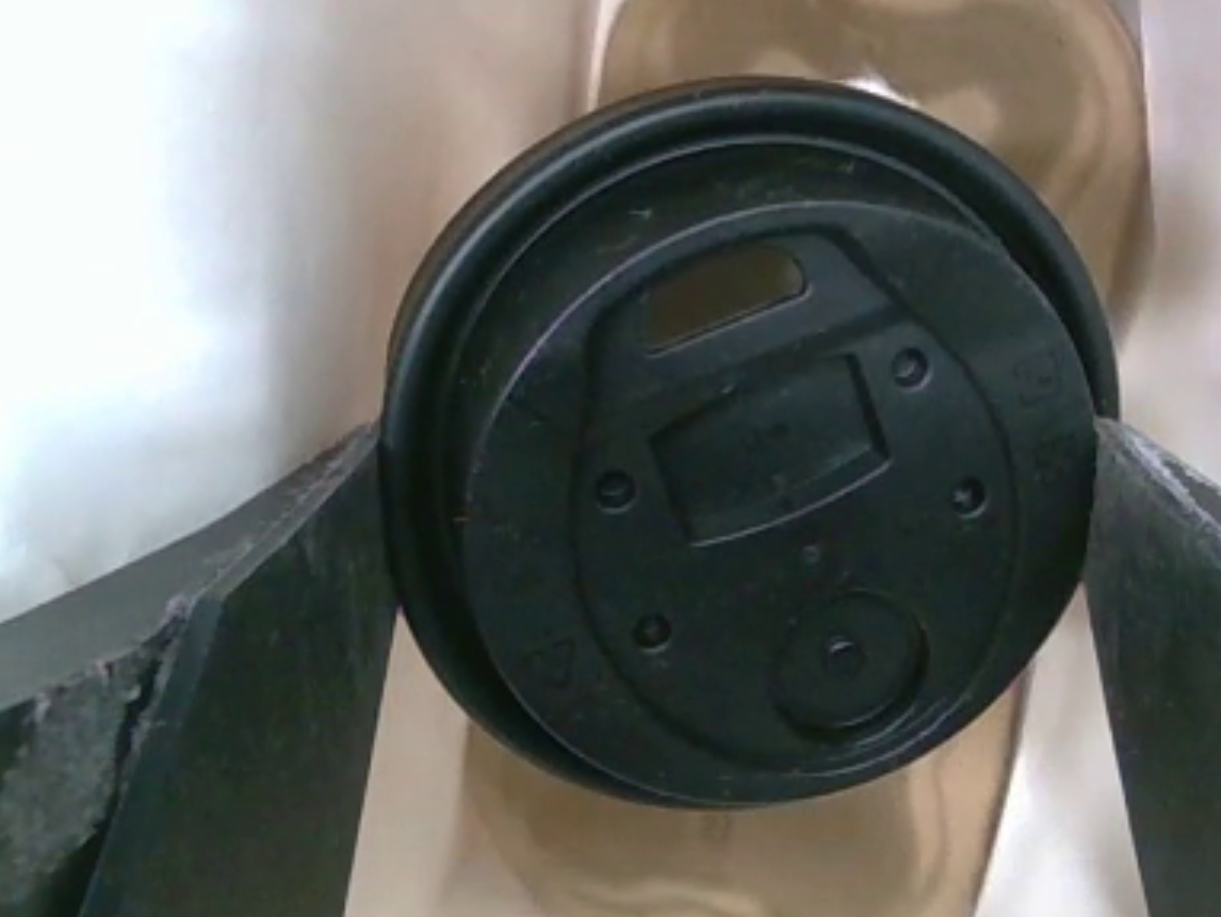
check: width of the takeout coffee < 54 millimeters?
[1] Yes [2] No
2
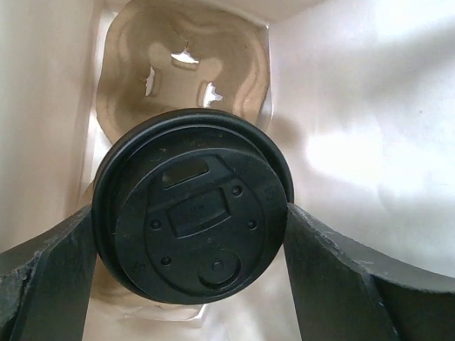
check: width of the black-lidded takeout coffee < 180 millimeters?
[1] No [2] Yes
2
